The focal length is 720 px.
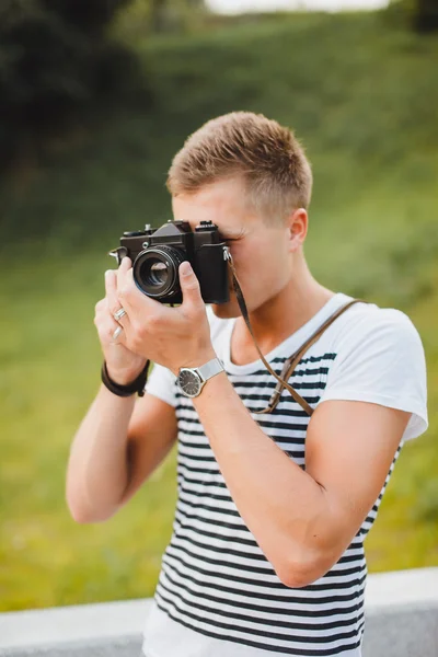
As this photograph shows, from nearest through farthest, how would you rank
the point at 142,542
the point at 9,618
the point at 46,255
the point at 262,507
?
the point at 262,507 < the point at 9,618 < the point at 142,542 < the point at 46,255

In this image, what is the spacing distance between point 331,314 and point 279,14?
12.7 meters

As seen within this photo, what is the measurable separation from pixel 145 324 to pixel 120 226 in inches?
268

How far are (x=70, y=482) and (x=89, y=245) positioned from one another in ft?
21.0

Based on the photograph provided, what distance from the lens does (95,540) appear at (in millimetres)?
3676

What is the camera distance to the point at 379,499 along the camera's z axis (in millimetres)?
1259

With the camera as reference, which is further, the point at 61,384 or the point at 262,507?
the point at 61,384

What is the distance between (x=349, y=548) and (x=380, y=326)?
1.27ft

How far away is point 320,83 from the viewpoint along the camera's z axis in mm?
9836

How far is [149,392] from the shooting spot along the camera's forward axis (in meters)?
1.52

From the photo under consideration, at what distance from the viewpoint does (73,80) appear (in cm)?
887

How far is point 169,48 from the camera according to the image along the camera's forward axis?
11281mm

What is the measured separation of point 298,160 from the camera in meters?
1.48

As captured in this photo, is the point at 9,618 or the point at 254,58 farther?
the point at 254,58

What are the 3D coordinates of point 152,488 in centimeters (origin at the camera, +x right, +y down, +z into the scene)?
(-37, 90, 402)

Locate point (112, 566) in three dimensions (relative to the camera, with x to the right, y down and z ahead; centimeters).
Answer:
(-50, 111, 335)

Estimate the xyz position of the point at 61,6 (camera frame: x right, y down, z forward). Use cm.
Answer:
(-184, -379, 844)

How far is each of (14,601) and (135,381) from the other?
216 centimetres

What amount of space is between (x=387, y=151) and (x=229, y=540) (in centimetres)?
766

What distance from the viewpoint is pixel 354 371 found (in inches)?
46.3

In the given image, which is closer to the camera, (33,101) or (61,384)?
(61,384)

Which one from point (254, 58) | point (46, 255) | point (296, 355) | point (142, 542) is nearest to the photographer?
point (296, 355)

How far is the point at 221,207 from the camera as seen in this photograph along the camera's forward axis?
1328mm
